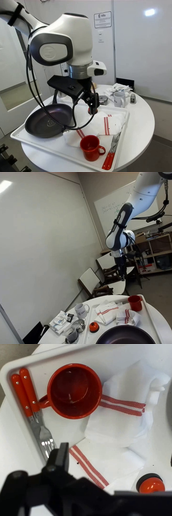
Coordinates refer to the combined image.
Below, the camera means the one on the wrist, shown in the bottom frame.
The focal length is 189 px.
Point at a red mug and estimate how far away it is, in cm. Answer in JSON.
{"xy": [74, 391], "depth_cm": 37.1}
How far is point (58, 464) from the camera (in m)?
0.121
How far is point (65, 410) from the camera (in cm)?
34.3
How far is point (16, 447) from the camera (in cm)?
43.6
